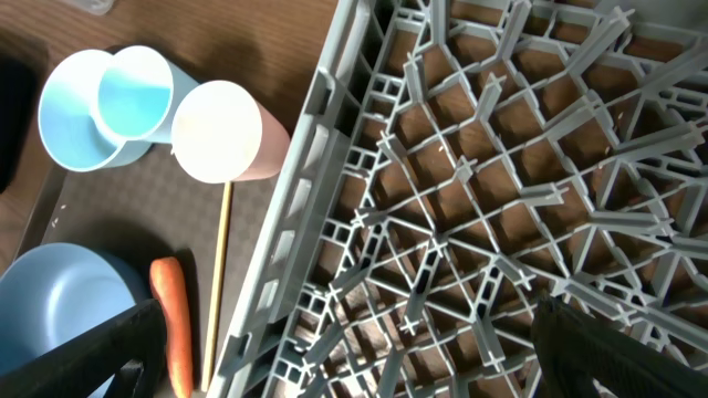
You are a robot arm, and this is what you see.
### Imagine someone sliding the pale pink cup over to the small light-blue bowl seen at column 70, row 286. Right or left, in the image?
left

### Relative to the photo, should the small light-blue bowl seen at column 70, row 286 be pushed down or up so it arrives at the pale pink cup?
up

